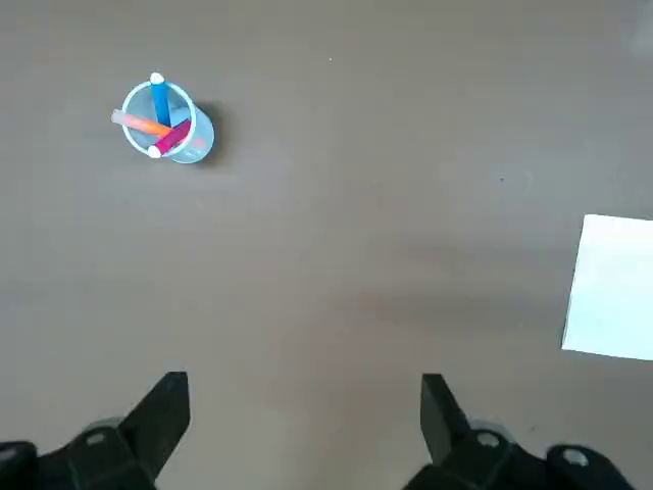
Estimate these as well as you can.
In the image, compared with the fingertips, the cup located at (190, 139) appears higher.
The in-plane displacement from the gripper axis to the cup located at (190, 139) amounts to 17 centimeters left and 14 centimeters up.
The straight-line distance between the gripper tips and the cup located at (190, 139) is 41 centimeters.
